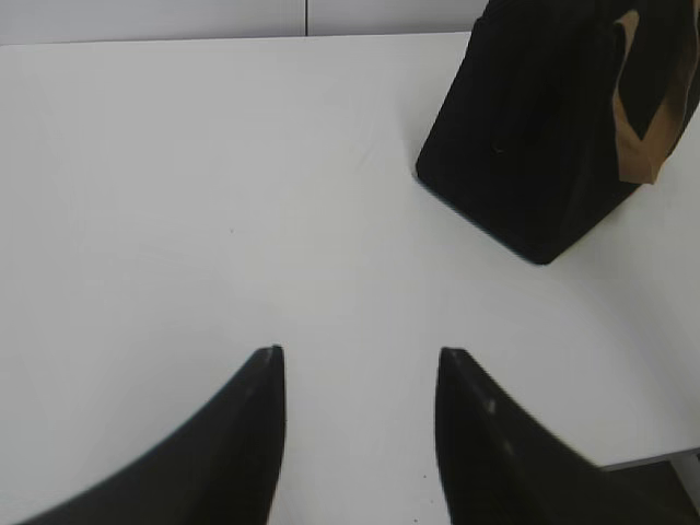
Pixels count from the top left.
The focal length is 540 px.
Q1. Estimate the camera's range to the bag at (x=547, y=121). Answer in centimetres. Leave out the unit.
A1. 39.8

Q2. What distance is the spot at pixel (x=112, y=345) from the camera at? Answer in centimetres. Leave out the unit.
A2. 38.7

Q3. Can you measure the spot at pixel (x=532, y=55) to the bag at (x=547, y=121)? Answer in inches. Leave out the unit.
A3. 2.0

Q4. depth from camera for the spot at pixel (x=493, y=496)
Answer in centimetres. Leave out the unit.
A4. 7.8

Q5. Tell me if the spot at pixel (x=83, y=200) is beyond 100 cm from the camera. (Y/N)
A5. N

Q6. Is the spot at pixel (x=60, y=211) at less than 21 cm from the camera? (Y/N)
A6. N

